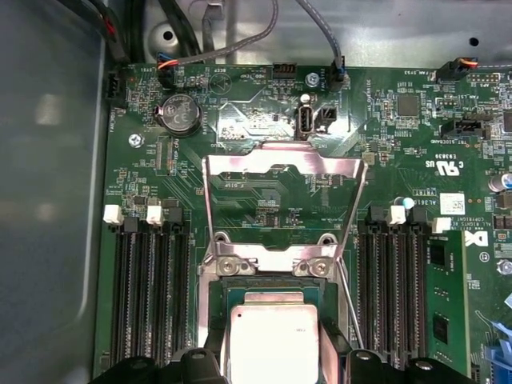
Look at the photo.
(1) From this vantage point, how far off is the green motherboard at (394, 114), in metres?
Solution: Approximately 0.171 metres.
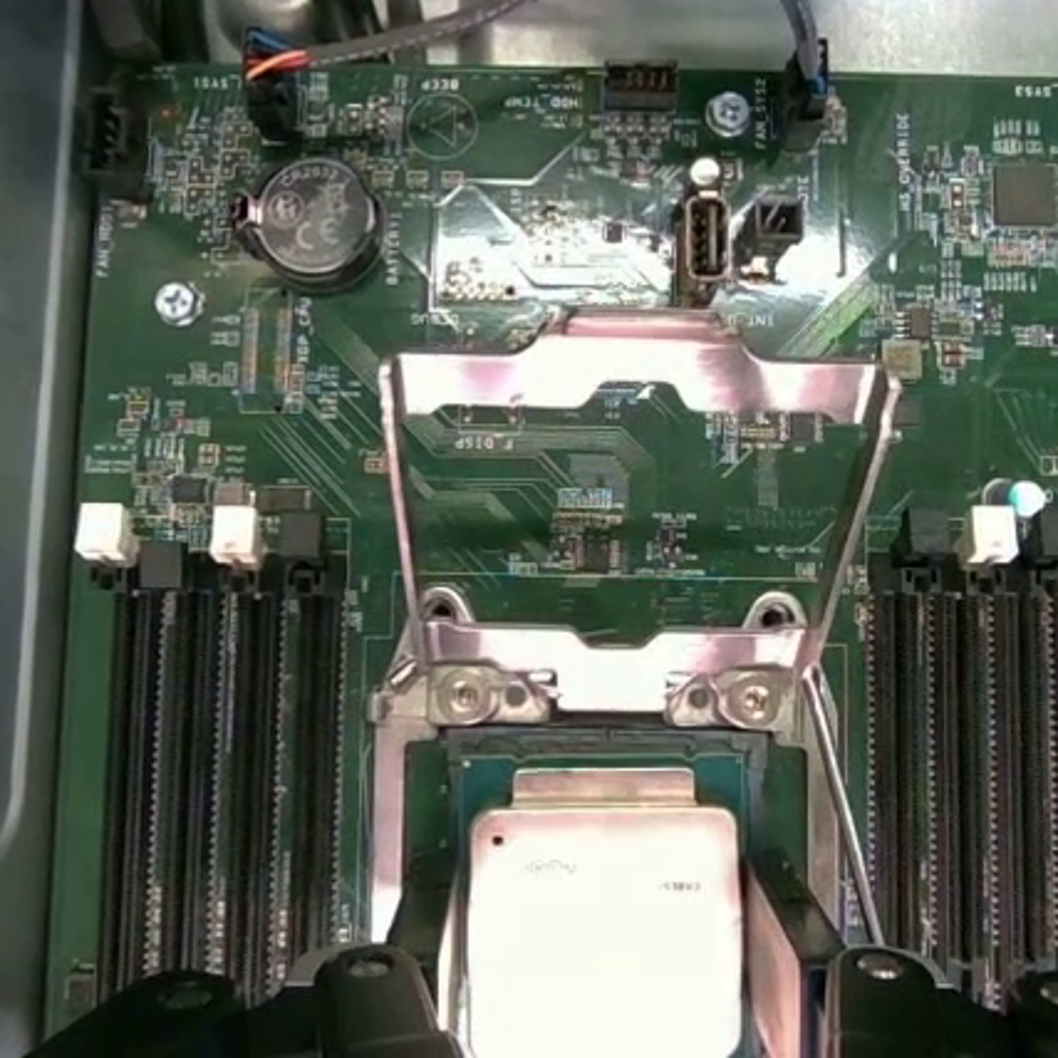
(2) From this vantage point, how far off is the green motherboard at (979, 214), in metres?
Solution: Approximately 0.170 metres.
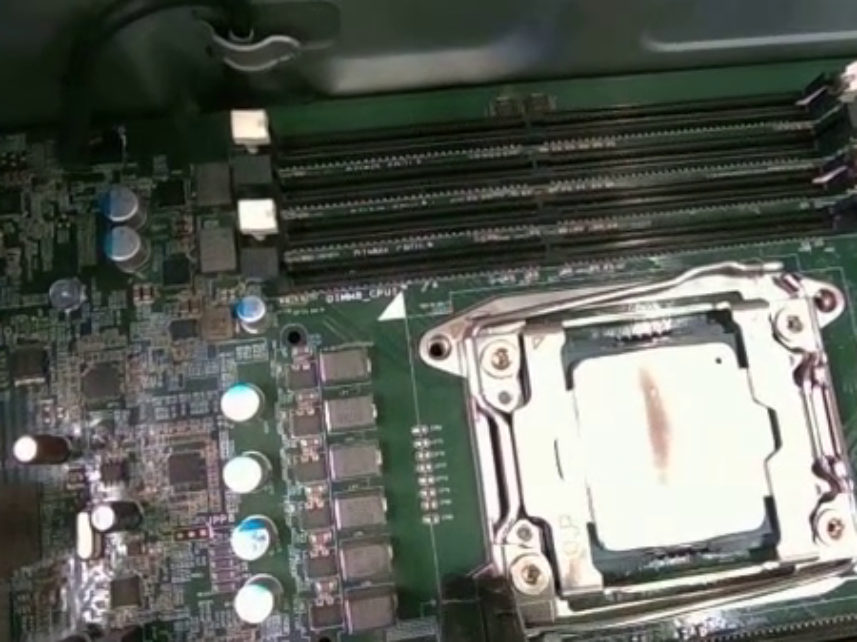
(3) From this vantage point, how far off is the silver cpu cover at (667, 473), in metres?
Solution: Approximately 0.164 metres.
